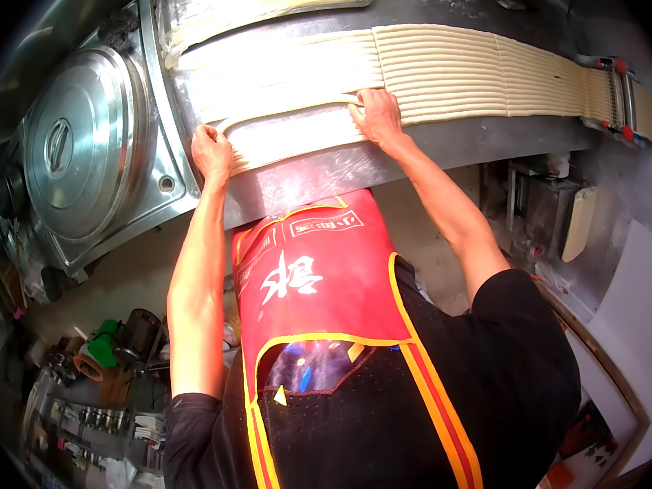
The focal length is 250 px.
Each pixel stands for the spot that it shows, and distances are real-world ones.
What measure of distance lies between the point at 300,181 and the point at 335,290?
37.4 centimetres

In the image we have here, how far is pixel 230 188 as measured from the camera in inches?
21.82

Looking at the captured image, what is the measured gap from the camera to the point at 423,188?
0.424 m

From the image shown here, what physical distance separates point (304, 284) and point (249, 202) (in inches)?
15.13

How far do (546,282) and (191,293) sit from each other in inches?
79.73

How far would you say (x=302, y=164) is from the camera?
0.553m

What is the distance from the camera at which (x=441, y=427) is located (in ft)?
0.427

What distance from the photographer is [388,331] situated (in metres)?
0.216

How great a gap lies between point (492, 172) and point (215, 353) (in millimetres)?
1949

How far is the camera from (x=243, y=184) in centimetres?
55.9

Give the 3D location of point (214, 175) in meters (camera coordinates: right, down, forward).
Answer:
(-0.203, -0.127, 0.410)

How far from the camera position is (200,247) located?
34.7 centimetres

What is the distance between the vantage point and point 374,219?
0.462 metres

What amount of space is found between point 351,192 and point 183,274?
0.414 m

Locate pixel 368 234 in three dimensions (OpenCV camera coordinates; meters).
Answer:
(0.069, -0.017, 0.399)

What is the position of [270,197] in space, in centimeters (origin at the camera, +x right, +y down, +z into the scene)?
(-13.1, -11.3, 57.7)

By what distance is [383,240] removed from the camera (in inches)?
15.59

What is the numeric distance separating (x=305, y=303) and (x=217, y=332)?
0.551 ft
